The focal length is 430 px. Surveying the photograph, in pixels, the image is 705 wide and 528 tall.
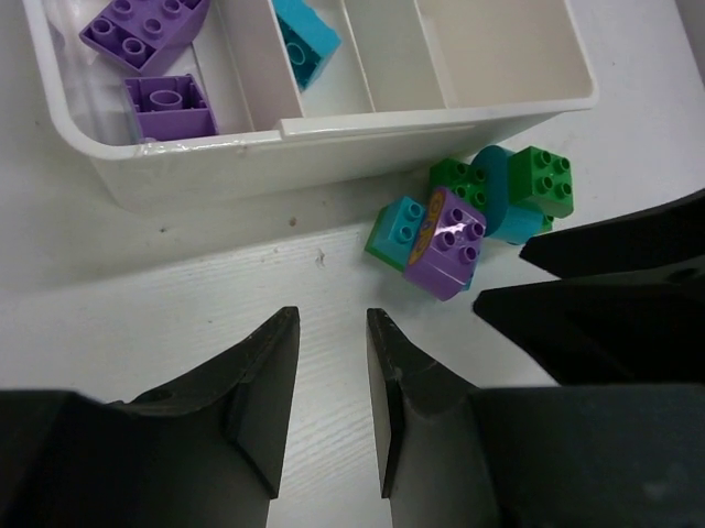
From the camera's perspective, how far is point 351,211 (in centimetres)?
27.1

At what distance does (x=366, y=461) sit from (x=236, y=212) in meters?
0.16

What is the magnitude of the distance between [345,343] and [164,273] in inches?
4.19

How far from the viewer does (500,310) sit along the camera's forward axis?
0.602 feet

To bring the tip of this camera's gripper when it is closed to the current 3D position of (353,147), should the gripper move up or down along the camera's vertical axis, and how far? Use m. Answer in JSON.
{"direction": "up", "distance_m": 0.072}

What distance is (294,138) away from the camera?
15.9 centimetres

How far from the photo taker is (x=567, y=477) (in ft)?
0.10

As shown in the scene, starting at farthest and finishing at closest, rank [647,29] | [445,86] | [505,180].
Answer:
[647,29]
[445,86]
[505,180]

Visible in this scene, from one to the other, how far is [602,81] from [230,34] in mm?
368

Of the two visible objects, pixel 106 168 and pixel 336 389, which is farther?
pixel 336 389

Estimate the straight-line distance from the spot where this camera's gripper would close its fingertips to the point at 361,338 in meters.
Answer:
0.11

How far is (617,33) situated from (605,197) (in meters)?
0.20

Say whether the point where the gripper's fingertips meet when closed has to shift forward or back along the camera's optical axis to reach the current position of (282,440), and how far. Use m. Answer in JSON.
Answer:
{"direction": "back", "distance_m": 0.026}

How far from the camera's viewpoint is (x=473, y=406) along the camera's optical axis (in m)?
0.04

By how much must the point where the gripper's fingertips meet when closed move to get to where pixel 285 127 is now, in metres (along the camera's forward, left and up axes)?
(0.006, 0.019, 0.068)

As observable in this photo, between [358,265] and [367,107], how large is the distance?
0.350ft

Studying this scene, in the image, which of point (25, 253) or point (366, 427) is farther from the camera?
point (366, 427)

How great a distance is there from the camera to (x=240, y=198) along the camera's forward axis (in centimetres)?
24.1

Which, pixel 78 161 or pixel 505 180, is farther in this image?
pixel 505 180

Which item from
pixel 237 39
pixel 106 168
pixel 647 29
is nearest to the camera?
pixel 106 168

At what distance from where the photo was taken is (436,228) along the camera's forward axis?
0.24 meters

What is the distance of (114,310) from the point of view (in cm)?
20.4

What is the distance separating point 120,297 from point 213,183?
0.240 feet

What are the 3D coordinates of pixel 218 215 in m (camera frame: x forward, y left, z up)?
(0.234, 0.074, 0.030)

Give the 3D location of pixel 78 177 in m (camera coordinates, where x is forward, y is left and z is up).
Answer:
(0.206, 0.134, 0.045)

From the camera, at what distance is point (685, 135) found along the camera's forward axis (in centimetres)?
48.0

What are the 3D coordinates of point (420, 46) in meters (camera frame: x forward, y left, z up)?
(0.233, -0.036, 0.122)
